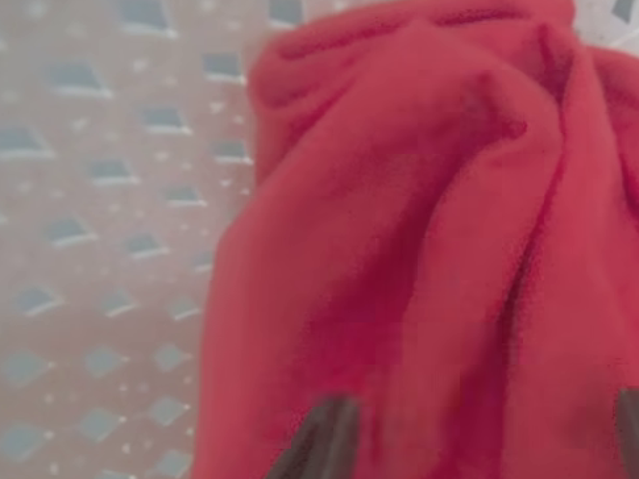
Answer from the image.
* **the surface at (124, 224) depth (from camera):** 15.5 centimetres
* **the surface at (16, 221) distance to camera:** 14.1 centimetres
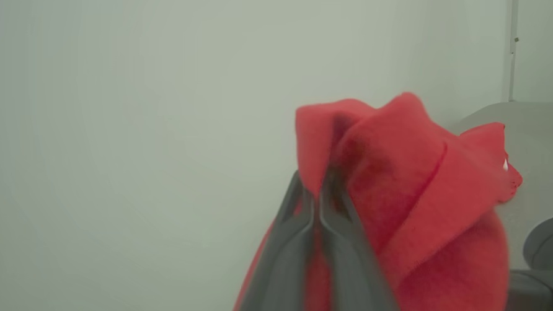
* **the surface at (171, 188) depth (from camera):** 59.6 centimetres
* **the surface at (196, 275) distance to camera:** 66.5 centimetres
